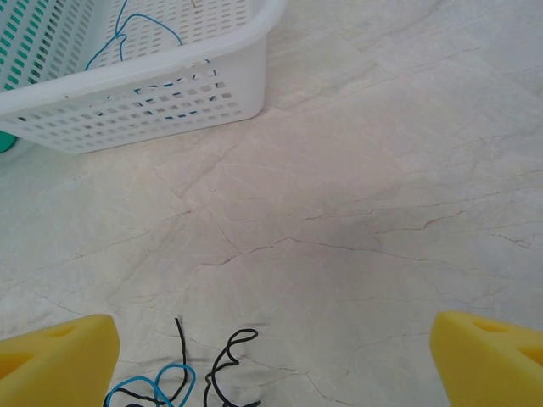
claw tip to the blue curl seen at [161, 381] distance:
158 millimetres
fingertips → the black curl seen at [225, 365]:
133 millimetres
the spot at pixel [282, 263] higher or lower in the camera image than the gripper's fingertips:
higher
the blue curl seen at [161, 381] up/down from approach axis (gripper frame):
122 millimetres down
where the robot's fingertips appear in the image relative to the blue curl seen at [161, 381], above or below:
above
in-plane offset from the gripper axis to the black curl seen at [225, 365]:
28 millimetres to the left and 107 millimetres down
